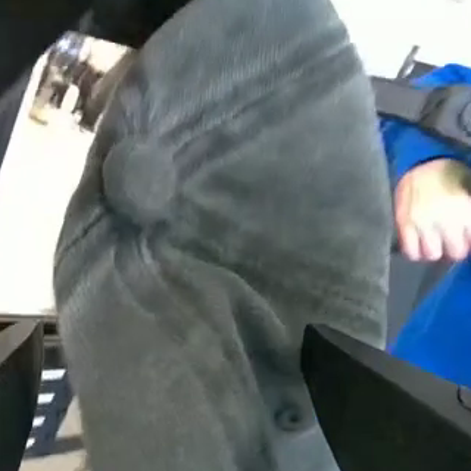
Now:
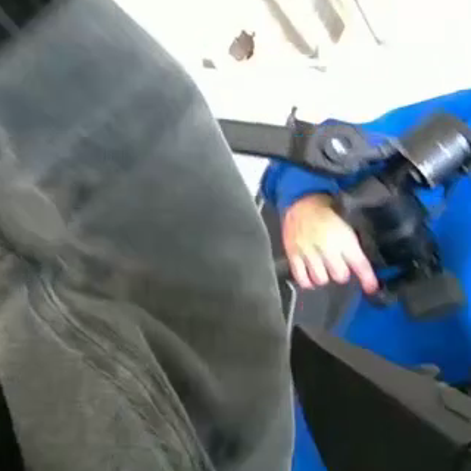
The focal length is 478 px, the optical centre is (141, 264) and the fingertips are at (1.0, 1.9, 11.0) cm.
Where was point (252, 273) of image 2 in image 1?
[369, 249]
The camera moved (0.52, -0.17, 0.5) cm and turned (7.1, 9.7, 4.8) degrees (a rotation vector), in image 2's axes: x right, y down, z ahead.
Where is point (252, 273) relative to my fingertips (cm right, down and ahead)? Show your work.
In image 1: (369, 249)
Lens distortion: too large to triangulate
Depth by eye ≈ 10.4 cm
Right of the camera = (x - centre x) × depth / focal length = (252 - 141) × 10.4 / 478 = 2.4 cm
Down from the camera = (y - centre y) × depth / focal length = (273 - 264) × 10.4 / 478 = 0.2 cm
From the fingertips = (right, down, depth) - fingertips = (2.4, 0.2, 10.4) - (1.0, 1.9, 11.0) = (1.4, -1.7, -0.6) cm
Would the fingertips close on that exact spot? maybe
